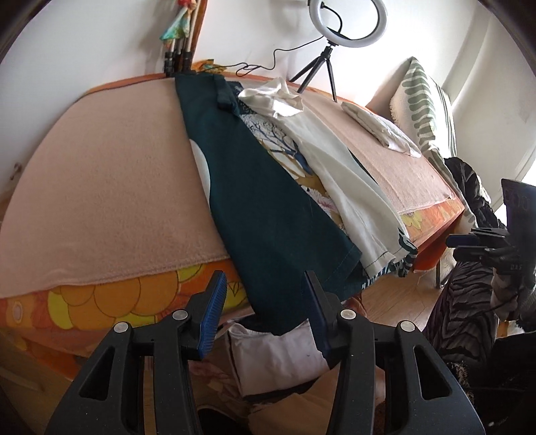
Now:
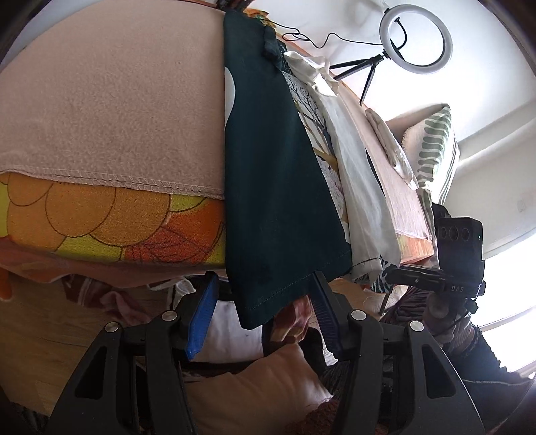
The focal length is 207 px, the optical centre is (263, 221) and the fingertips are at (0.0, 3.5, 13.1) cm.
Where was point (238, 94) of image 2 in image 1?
[210, 162]
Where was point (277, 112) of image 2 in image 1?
[248, 162]
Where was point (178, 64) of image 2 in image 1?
[149, 158]
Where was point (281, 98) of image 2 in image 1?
[248, 145]
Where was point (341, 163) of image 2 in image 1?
[324, 177]
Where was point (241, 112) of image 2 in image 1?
[217, 180]
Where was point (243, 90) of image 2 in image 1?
[212, 156]
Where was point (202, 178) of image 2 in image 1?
[195, 250]
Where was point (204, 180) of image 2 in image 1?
[197, 251]
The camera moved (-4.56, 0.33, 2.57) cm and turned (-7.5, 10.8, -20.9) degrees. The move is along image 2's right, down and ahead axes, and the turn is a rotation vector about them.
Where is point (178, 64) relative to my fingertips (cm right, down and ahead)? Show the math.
In image 1: (149, 158)
Lens distortion: too large to triangulate
Depth ≈ 13.9 cm
Right of the camera ≈ -8.0 cm
Down from the camera ≈ -14.8 cm
From the fingertips = (right, down, depth) − fingertips = (-8.0, -14.8, 13.9) − (0.0, 3.5, 13.1) = (-8.0, -18.3, 0.8) cm
Between the fingers? no
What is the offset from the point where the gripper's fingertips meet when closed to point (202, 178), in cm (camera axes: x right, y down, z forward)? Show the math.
In image 1: (195, 250)
Lens distortion: small
Corrected for the turn = (195, 250) rotated by (7.5, -10.8, 20.9) degrees = (148, 189)
Disparity in x = 148 − 202 = -54 px
Pixels from centre = 148 − 263 = -115 px
Depth = (focal length × move right − pixels from centre × move ahead) / disparity = (207 × (-4.56) − (-115) × 2.57) / (-54) = (-943.92 − (-295.55)) / (-54) = -648.37 / (-54) = 12.0 cm
Right of the camera ≈ -3.7 cm
Down from the camera ≈ -2.6 cm
From the fingertips = (right, down, depth) − fingertips = (-3.7, -2.6, 12.0) − (0.0, 3.5, 13.1) = (-3.7, -6.1, -1.1) cm
Between the fingers? no
